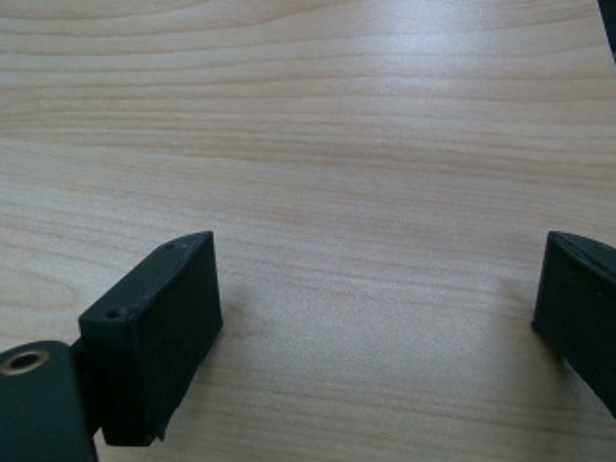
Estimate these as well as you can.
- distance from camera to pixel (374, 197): 11.9 cm
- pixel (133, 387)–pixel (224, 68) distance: 11.6 cm
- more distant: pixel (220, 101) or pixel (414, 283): Pixel (220, 101)
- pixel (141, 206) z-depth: 12.4 cm
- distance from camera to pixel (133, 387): 6.4 cm
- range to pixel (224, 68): 14.9 cm
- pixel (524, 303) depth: 10.1 cm
